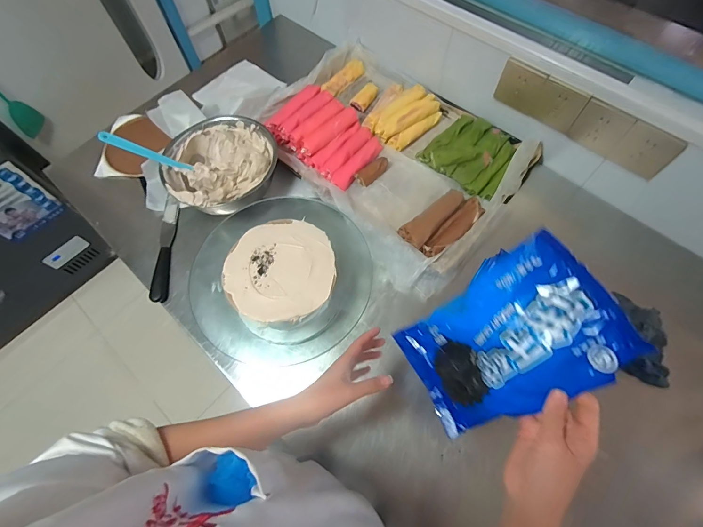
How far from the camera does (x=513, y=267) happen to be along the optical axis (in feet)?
1.14

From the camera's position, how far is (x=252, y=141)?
0.80 metres

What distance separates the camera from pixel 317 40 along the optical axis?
107.3 cm

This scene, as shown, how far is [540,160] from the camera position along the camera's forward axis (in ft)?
2.67

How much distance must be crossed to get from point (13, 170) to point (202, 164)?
2.402 ft

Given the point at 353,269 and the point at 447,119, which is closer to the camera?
the point at 353,269

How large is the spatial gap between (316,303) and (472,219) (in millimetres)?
370

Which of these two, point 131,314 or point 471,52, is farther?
point 131,314

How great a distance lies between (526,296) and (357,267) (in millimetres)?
339

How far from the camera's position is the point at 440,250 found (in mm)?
696

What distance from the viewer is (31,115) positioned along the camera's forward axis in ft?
3.87

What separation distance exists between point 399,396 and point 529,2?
1.07 metres

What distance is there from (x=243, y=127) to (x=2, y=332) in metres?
1.37

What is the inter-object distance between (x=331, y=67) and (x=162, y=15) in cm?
122.9

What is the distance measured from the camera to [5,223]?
1.13 meters

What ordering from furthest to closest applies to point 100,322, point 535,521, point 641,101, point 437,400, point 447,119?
1. point 100,322
2. point 447,119
3. point 641,101
4. point 437,400
5. point 535,521

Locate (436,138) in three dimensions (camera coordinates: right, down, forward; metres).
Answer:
(0.200, -0.295, 0.838)

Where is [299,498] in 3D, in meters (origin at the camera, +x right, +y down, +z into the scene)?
(-0.045, 0.203, 0.307)

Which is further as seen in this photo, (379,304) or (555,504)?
(379,304)

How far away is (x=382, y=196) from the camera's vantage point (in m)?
0.80

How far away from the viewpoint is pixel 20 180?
3.563ft

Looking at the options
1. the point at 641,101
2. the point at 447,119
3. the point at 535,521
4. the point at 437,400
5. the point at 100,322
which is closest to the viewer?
the point at 535,521

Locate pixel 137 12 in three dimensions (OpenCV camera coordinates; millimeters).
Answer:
(-907, -1062, 1505)
